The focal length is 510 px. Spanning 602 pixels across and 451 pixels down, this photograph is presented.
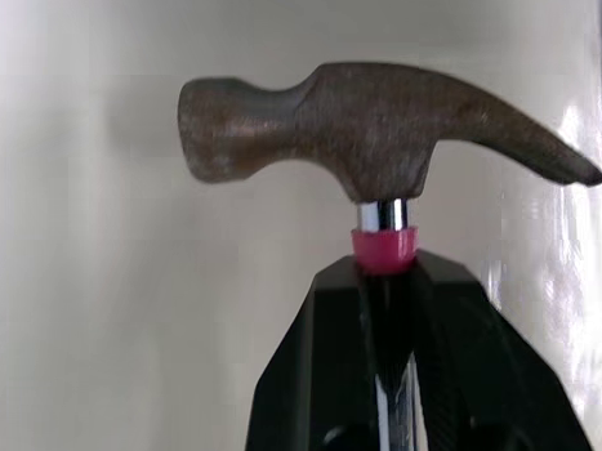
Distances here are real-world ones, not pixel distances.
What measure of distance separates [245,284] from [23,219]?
58 mm

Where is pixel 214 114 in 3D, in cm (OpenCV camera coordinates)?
(-1.4, -1.8, 8.3)

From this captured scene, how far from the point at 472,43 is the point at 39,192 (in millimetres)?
119

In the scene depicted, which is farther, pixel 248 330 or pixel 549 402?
pixel 248 330

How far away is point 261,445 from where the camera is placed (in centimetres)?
6.1

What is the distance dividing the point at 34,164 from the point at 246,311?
0.065 meters

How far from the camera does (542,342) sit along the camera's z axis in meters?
0.132

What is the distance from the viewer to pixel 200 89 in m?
0.085

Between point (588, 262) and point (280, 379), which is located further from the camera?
point (588, 262)

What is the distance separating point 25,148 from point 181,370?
6.9 cm

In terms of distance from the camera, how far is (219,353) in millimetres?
131

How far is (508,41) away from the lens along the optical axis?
0.436ft

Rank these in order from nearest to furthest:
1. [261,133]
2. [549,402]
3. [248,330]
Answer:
[549,402], [261,133], [248,330]

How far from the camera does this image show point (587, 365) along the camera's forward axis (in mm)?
133

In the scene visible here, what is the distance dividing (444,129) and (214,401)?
90 mm

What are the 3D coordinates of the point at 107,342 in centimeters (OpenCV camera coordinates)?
(-4.8, 2.9, 13.1)

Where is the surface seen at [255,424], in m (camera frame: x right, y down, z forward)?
(-0.006, 0.025, 0.063)

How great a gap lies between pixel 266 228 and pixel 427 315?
0.210ft

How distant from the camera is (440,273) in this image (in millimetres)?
80

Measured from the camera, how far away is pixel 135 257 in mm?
131

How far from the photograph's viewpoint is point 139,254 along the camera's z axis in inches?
5.18

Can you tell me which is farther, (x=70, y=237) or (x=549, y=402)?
(x=70, y=237)

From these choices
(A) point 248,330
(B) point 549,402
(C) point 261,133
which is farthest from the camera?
(A) point 248,330
